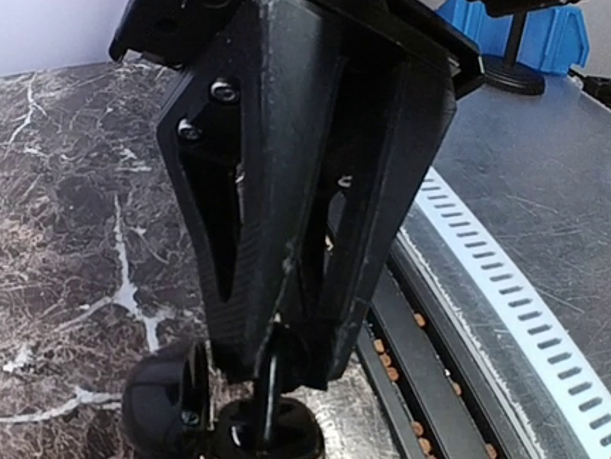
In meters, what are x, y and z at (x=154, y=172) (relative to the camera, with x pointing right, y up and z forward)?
(-0.114, 0.043, 0.354)

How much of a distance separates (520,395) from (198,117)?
0.201 meters

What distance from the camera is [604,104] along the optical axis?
0.590 m

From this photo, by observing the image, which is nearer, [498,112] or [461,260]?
[461,260]

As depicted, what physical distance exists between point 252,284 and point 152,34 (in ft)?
0.245

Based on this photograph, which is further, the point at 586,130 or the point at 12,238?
the point at 586,130

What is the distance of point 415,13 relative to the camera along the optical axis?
0.408 feet

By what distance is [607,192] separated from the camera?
391 millimetres

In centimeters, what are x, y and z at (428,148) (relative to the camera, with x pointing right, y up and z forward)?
(3.0, 1.9, 11.4)

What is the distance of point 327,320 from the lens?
0.342 feet

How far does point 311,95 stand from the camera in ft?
0.317

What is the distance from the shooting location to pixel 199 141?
129mm

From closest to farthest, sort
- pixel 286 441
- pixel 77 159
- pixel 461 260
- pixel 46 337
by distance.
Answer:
pixel 286 441, pixel 46 337, pixel 461 260, pixel 77 159

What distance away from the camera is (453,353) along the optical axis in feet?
0.798

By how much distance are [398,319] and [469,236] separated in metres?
0.094

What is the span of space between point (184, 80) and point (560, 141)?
1.485 ft

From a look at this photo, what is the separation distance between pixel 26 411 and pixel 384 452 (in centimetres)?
16.4

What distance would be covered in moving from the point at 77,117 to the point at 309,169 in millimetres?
404

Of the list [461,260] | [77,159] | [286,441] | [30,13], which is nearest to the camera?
[286,441]

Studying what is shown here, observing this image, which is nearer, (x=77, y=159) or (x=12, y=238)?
(x=12, y=238)

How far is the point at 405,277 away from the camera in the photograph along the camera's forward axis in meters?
0.285

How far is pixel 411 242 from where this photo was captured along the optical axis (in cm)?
30.7

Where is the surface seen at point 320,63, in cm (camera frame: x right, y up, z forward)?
(0.3, 3.4, 9.8)
